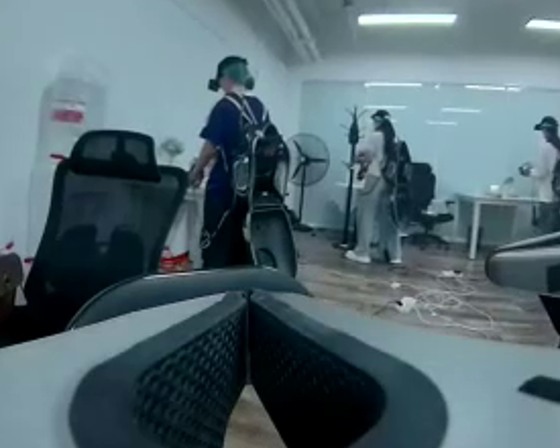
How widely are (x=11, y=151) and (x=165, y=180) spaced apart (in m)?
0.794

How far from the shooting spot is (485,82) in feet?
12.642

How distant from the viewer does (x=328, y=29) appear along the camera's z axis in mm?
4275

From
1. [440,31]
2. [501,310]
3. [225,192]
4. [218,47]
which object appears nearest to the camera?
[225,192]

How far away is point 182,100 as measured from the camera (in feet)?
7.127

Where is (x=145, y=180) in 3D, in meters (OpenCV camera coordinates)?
(-0.470, -0.140, 1.013)

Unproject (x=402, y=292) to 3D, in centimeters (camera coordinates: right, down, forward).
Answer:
(96.1, 56.0, 247.5)

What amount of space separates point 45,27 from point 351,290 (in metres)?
2.614

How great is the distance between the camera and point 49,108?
1.104 meters

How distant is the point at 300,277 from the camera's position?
2614mm

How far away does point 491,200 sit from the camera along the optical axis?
3.469m

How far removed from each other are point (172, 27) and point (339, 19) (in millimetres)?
3438

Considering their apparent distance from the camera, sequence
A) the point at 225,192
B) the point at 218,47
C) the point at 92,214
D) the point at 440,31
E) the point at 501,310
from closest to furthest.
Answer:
the point at 92,214 → the point at 225,192 → the point at 501,310 → the point at 218,47 → the point at 440,31

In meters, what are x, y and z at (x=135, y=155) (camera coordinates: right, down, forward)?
(-0.506, -0.224, 0.986)

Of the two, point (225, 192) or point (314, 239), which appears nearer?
point (225, 192)

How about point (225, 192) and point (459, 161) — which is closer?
point (225, 192)

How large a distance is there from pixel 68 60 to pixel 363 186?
111.70 inches

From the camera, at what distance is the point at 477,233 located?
3.650 meters

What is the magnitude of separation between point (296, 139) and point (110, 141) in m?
3.543

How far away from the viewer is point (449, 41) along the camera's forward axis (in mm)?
3873

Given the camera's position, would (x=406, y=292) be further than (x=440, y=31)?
No

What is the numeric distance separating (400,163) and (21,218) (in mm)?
3285

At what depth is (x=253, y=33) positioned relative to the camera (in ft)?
10.547
